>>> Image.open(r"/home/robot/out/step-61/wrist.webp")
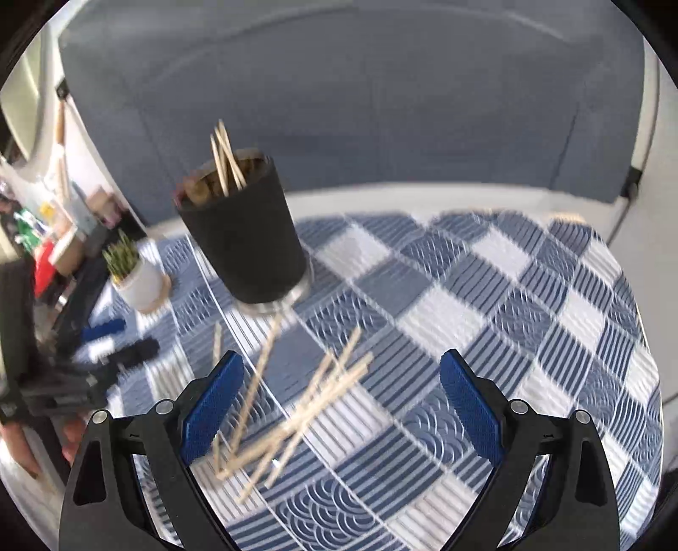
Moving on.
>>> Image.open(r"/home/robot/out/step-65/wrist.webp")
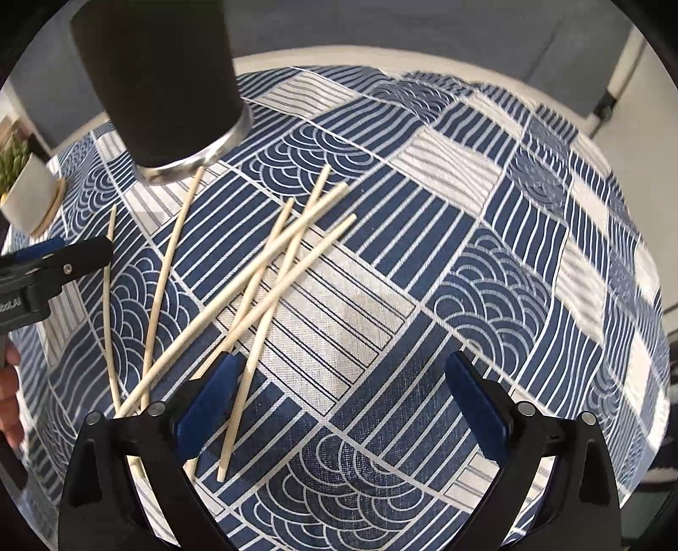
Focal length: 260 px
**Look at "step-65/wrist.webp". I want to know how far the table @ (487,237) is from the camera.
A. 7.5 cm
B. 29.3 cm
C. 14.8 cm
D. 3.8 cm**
C

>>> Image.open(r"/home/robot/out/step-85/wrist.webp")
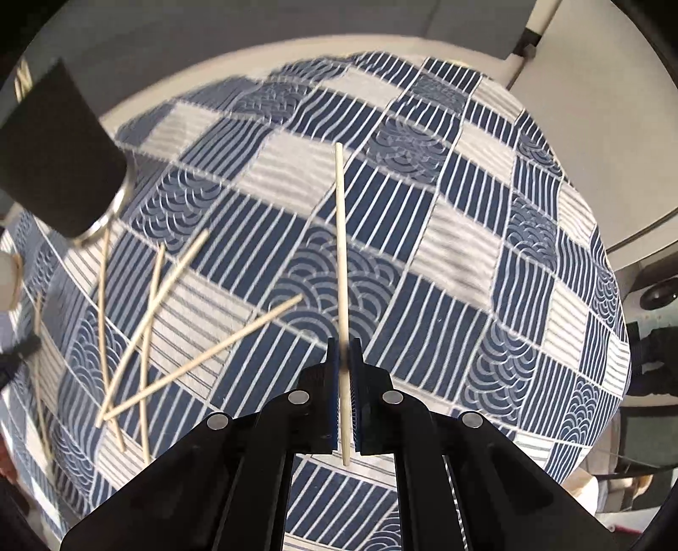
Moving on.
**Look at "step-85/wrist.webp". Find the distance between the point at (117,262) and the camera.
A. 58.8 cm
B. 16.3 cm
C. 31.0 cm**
B

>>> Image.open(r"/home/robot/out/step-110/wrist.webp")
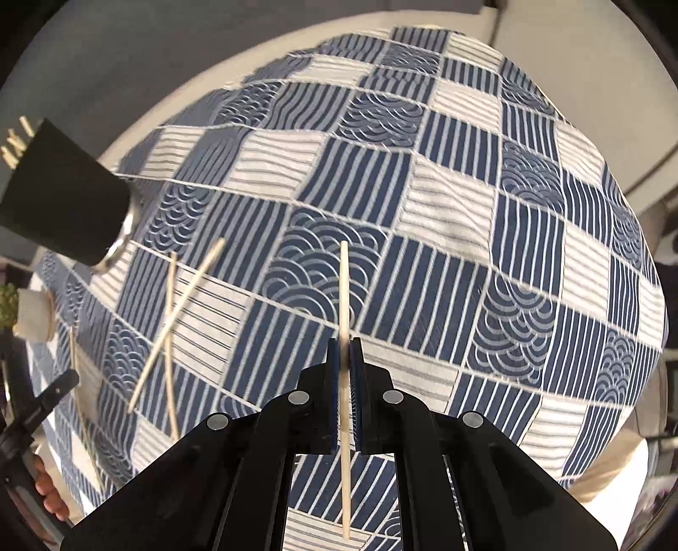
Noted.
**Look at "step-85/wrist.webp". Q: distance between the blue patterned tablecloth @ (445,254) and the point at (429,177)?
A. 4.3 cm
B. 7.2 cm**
B

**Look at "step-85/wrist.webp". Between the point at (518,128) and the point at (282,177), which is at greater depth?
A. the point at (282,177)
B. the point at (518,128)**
B

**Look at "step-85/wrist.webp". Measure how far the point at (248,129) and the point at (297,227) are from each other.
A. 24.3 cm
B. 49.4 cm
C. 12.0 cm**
C

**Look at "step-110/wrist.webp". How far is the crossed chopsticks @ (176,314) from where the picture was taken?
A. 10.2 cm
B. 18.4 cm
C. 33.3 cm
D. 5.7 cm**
B

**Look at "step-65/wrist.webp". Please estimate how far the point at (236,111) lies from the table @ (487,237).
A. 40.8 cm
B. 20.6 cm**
B

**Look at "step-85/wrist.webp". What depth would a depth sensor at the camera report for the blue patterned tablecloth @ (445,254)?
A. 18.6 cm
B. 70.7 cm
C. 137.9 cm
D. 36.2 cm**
A

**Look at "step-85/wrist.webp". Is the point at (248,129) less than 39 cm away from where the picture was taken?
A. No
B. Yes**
B

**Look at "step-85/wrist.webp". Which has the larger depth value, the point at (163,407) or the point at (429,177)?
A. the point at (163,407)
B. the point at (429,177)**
B

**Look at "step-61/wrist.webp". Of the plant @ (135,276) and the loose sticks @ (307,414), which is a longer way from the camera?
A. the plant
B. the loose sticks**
A

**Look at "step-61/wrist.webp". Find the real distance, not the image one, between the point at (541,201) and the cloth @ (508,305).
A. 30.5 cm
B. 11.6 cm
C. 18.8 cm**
A

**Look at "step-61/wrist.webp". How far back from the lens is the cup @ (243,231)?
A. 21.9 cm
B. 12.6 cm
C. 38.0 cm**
A

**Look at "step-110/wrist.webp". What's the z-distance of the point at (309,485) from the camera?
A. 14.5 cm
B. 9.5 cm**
A

